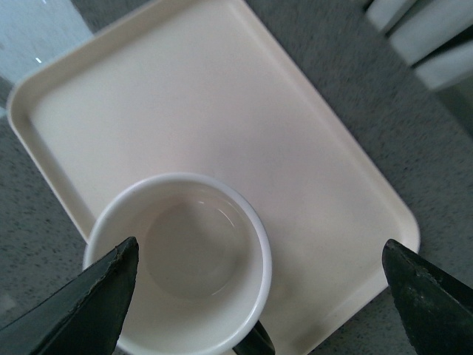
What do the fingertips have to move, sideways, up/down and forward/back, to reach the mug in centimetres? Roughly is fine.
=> Measured from the fingertips in the gripper frame, the mug lies 4 cm to the left, 12 cm down and 8 cm forward.
